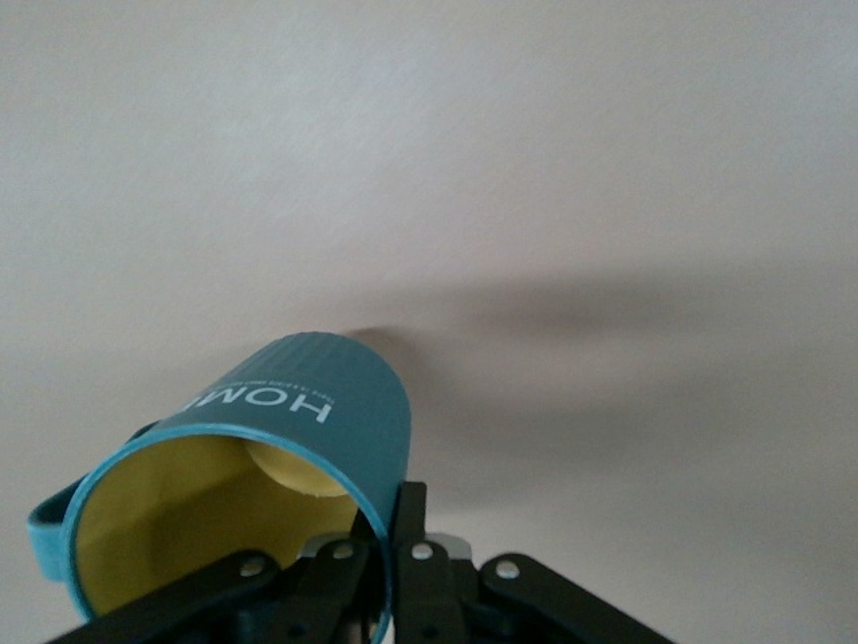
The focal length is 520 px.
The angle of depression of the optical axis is 77°.
